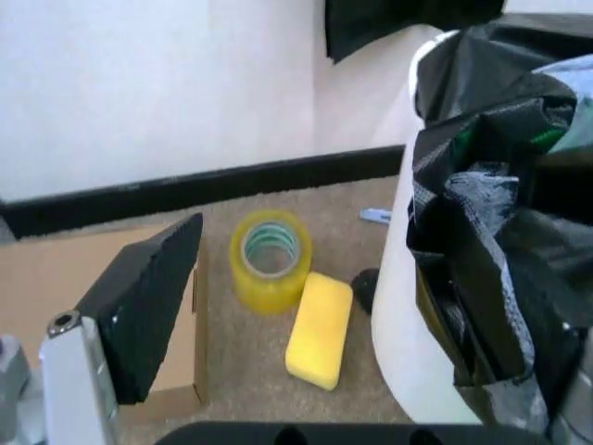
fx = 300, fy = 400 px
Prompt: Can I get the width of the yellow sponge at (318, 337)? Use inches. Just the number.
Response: 2.7

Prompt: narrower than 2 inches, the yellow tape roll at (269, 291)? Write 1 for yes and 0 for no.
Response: 0

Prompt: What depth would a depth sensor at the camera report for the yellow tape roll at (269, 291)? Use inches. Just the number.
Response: 16.2

